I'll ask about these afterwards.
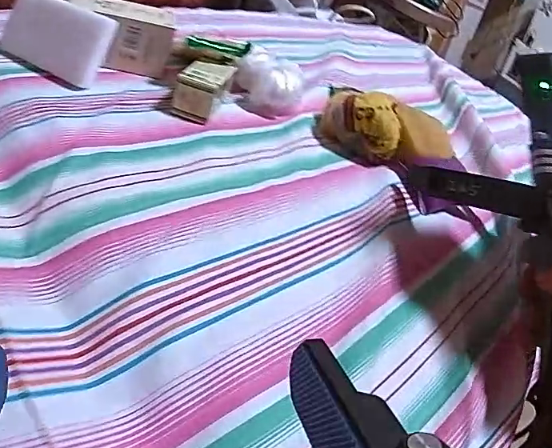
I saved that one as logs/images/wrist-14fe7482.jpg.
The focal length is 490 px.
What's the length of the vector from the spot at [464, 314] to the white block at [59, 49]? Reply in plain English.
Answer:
I'd say 13.2 in.
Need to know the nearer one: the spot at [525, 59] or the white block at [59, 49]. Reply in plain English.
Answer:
That's the spot at [525, 59].
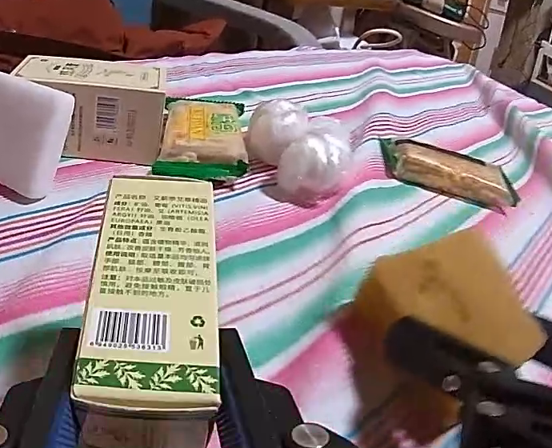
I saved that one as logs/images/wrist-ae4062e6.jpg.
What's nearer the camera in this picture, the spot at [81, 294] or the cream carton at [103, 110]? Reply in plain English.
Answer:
The spot at [81, 294].
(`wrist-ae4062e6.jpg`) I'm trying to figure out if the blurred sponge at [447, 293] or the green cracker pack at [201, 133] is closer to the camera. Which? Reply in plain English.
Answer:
The closer one is the blurred sponge.
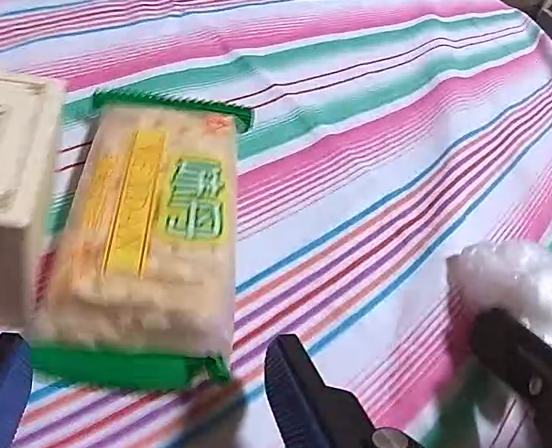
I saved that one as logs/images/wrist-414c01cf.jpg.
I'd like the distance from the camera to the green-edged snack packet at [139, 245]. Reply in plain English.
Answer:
I'd estimate 5.1 in.
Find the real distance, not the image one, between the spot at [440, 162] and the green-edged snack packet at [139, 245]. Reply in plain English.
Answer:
Estimated: 6.6 in.
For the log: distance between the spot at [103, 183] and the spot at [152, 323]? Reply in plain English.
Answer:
That's roughly 1.9 in.
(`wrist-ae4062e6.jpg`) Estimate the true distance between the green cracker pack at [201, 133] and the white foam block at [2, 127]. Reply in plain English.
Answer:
The distance is about 4.8 in.
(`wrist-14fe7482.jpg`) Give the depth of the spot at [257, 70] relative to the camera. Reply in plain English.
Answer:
Roughly 16.1 in.
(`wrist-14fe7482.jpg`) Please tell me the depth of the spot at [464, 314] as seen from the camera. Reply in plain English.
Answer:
Around 11.2 in.
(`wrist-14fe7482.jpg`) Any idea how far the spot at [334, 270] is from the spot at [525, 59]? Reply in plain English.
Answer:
Somewhere around 6.7 in.
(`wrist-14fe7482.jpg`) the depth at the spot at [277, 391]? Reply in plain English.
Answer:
That's 7.8 in.
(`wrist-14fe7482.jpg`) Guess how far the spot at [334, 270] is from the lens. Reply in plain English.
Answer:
Approximately 10.8 in.
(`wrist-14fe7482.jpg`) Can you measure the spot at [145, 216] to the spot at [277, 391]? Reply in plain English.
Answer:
4.5 in
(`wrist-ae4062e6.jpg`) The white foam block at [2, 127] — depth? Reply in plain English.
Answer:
About 8.9 in.
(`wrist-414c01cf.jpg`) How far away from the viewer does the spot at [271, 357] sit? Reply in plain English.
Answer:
4.5 in or so.
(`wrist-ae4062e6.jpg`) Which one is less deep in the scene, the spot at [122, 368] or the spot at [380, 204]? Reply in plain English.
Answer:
The nearer one is the spot at [122, 368].
